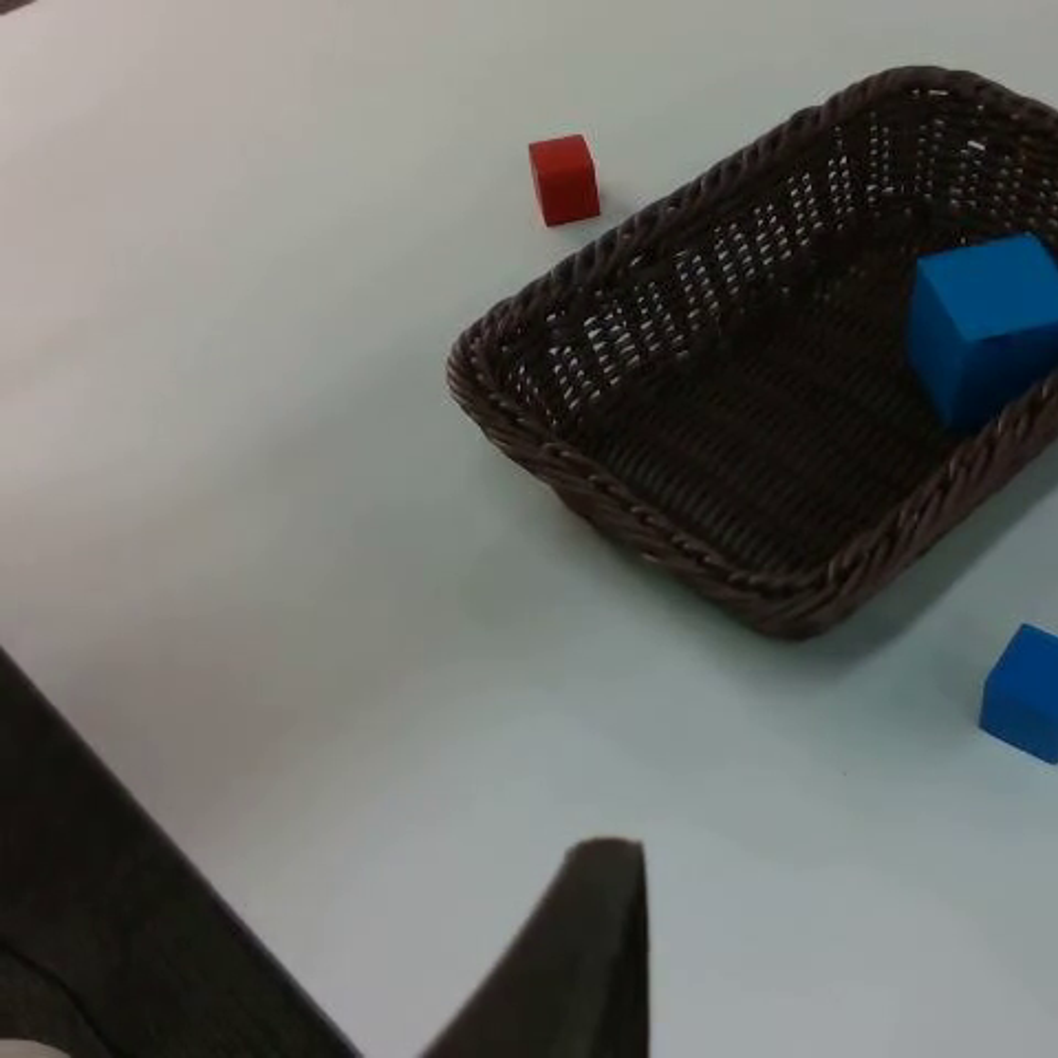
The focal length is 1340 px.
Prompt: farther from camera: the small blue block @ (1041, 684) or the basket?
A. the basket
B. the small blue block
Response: A.

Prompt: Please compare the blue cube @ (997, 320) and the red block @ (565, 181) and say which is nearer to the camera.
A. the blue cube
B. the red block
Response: A.

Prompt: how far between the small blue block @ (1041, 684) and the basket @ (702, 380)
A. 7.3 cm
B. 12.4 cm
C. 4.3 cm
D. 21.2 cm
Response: D.

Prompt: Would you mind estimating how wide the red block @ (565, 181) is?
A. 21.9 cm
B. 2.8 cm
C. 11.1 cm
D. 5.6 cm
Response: B.

